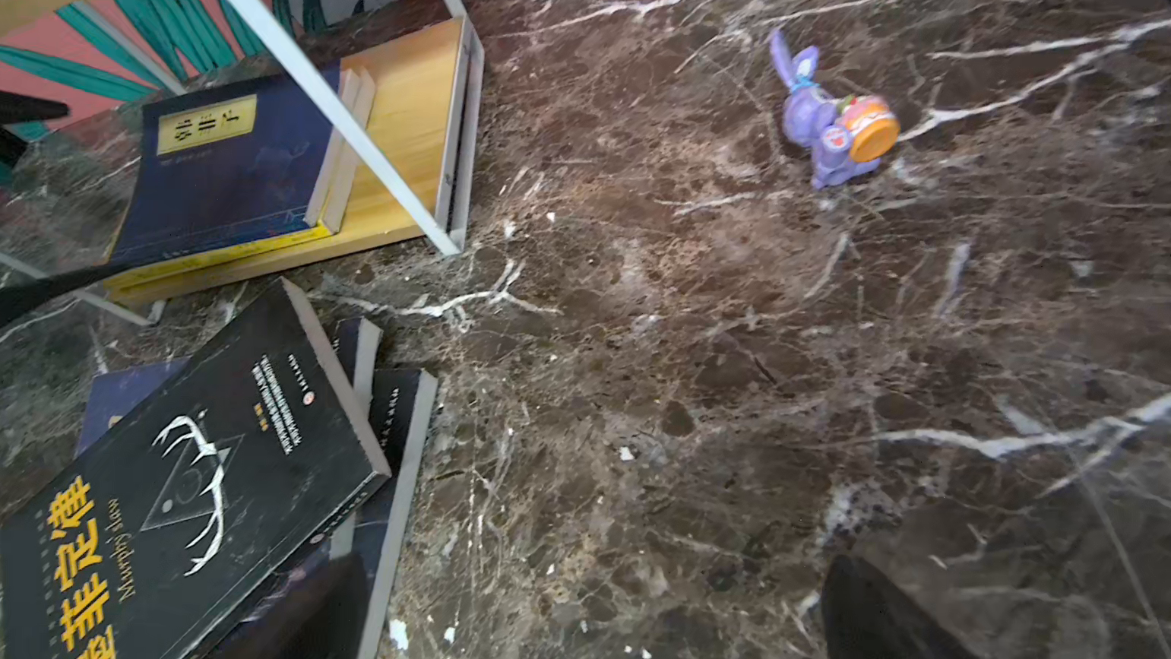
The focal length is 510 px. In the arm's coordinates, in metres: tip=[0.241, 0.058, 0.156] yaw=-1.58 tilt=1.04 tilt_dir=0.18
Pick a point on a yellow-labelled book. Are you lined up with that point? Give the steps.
Yellow-labelled book: at (220, 172)
Where the gripper would land if lowered straight down: (699, 610)
Offset right in the image ≈ -0.306 m
Offset up in the image ≈ 0.253 m
Image right, in the arm's axes = (cos(yaw), sin(yaw)) = (cos(-1.58), sin(-1.58)) = (-0.009, -1.000)
Image up, in the arm's axes = (-sin(yaw), cos(yaw)) = (1.000, -0.009)
Move = offset right * image right + offset up * image up = -0.306 * (-0.009, -1.000) + 0.253 * (1.000, -0.009) = (0.256, 0.304) m
Target = tip + move = (0.241, 0.058) + (0.256, 0.304) = (0.497, 0.362) m
Distance to move = sqrt(0.256^2 + 0.304^2) = 0.397 m
Lined up (within 0.02 m)? 0.397 >= 0.02, so no
